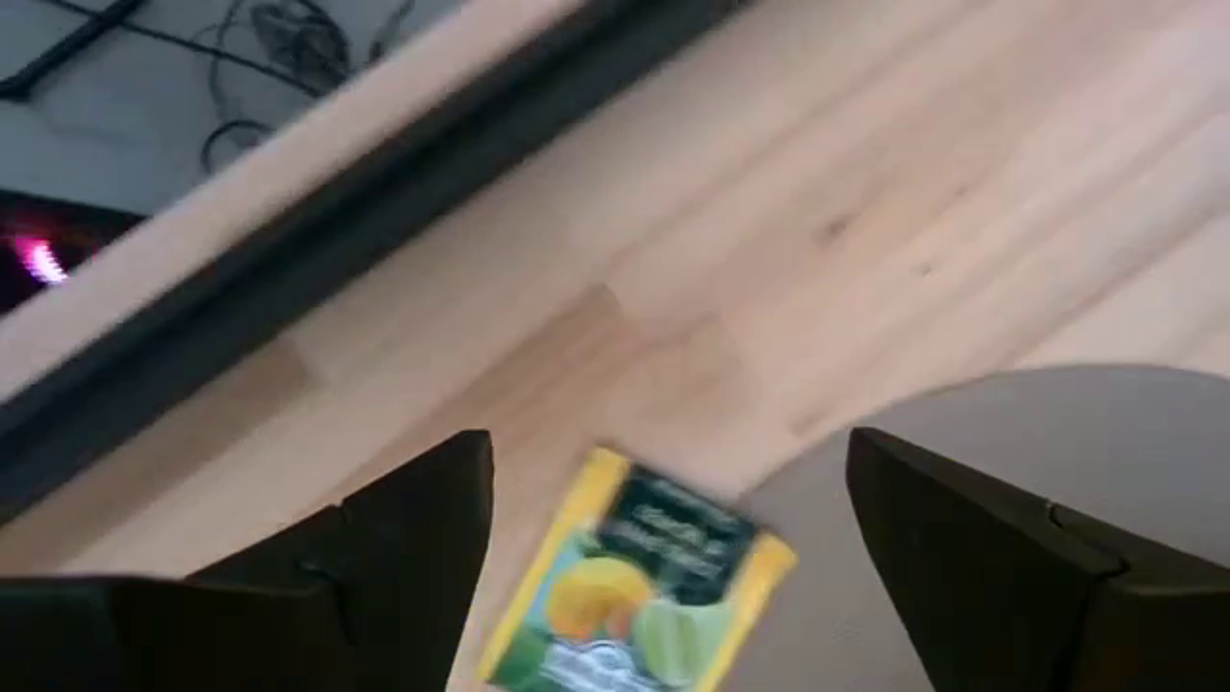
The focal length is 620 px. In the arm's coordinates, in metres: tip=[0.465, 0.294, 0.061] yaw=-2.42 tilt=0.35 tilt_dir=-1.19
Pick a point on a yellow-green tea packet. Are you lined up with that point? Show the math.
Yellow-green tea packet: pixel (635, 579)
Where the gripper would land: (631, 417)
Error right in the picture ≈ 0.001 m
Error up in the picture ≈ -0.045 m
Picture right, in the arm's axes = (cos(yaw), sin(yaw)) = (cos(-2.42), sin(-2.42)) = (-0.751, -0.661)
Picture up, in the arm's axes = (-sin(yaw), cos(yaw)) = (0.661, -0.751)
Move = error right * picture right + error up * picture up = 0.001 * (-0.751, -0.661) + (-0.045) * (0.661, -0.751) = (-0.030, 0.033) m
Target = tip + move = (0.465, 0.294) + (-0.030, 0.033) = (0.435, 0.327) m
Distance to move = sqrt((-0.030)^2 + 0.033^2) = 0.045 m
Lined up (within 0.02 m)? 0.045 >= 0.02, so no
